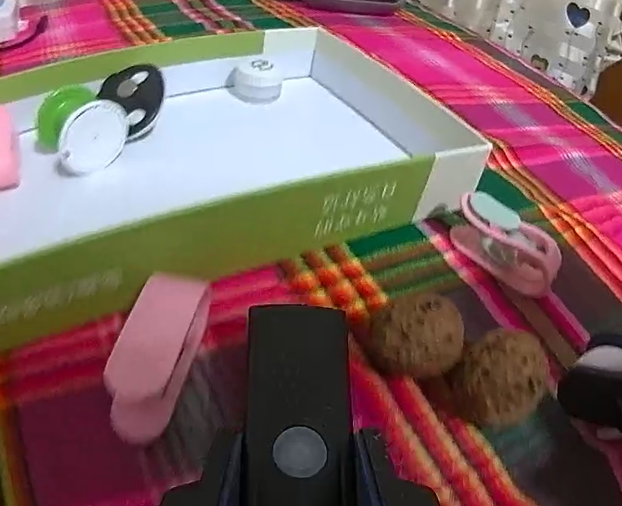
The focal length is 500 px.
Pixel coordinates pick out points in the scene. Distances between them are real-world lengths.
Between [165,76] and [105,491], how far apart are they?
21.5cm

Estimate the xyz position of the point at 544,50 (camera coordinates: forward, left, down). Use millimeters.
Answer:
(860, -455, -410)

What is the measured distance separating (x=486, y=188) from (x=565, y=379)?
0.403 ft

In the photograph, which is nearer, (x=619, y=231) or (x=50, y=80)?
(x=50, y=80)

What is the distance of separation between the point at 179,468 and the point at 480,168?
170 millimetres

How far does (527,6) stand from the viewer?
0.82m

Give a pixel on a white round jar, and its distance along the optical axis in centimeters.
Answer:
(255, 80), 26.2 centimeters

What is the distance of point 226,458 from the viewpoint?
0.10 meters

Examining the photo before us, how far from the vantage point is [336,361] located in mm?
128

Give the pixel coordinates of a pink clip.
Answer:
(154,365)

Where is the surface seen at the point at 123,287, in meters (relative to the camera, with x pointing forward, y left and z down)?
(0.149, 0.058, 0.010)

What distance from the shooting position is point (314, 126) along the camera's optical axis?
0.862 ft

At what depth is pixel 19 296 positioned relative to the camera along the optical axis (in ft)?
0.42

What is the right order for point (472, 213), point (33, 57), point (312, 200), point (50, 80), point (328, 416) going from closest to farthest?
point (328, 416) → point (312, 200) → point (472, 213) → point (50, 80) → point (33, 57)

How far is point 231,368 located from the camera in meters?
0.15

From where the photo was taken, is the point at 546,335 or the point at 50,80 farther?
the point at 50,80

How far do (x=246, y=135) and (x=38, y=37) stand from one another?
252 millimetres

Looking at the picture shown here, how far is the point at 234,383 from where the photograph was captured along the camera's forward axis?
0.14 metres

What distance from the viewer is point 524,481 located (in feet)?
0.43
